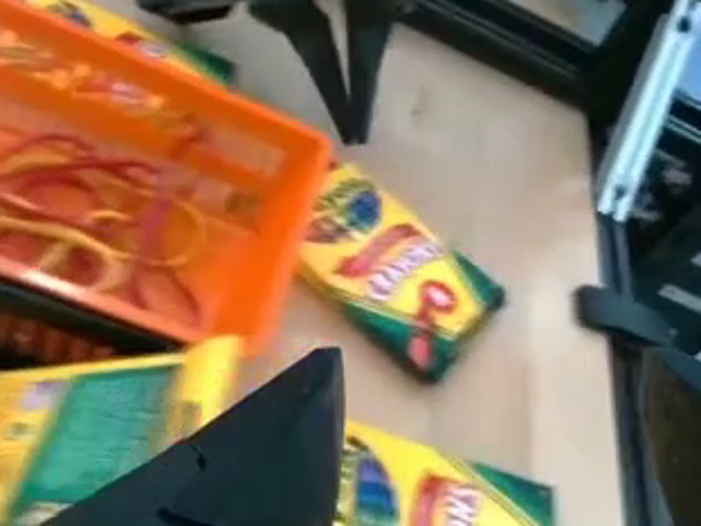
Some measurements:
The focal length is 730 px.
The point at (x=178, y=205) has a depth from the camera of 30 cm.
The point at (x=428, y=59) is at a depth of 48 cm.
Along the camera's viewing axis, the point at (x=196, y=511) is 6 cm out.
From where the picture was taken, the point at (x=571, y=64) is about 52 cm away.
